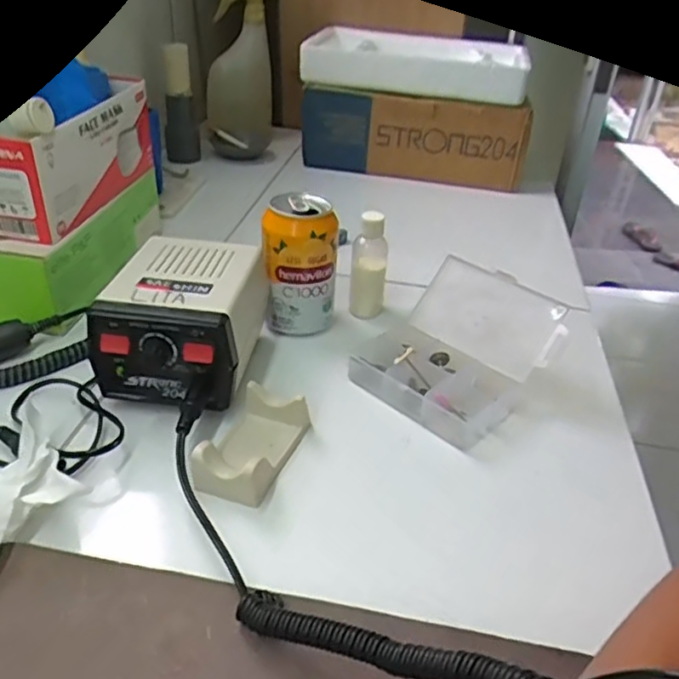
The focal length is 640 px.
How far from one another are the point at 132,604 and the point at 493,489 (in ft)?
0.78

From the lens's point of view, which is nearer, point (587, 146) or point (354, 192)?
point (354, 192)

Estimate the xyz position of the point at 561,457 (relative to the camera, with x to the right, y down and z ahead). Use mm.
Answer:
(158, 84, 455)

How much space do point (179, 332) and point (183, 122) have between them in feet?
1.79

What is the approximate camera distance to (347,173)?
0.88 metres

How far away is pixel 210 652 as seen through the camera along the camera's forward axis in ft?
1.05

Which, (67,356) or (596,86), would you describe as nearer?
(67,356)

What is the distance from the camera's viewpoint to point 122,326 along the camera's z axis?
0.43 metres

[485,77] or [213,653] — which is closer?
[213,653]

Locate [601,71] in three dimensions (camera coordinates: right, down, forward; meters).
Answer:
(0.382, -0.392, 0.929)

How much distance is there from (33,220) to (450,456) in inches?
14.58

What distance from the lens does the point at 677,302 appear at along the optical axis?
228.6 centimetres

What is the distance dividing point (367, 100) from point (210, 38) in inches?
12.38

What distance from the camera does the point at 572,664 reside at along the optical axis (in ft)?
1.08

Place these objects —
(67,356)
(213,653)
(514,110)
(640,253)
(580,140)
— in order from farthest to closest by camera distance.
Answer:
1. (640,253)
2. (580,140)
3. (514,110)
4. (67,356)
5. (213,653)

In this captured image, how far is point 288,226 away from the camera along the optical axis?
1.680ft

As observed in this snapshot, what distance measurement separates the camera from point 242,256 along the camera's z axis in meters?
0.50

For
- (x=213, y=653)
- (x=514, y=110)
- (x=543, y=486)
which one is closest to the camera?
(x=213, y=653)

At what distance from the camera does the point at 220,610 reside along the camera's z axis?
0.34 meters

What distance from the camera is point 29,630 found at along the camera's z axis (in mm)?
321

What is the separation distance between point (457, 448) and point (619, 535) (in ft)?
0.38

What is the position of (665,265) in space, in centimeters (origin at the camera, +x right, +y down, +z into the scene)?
(126.2, -28.8, 246.2)

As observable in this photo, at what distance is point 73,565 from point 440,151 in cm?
69.3
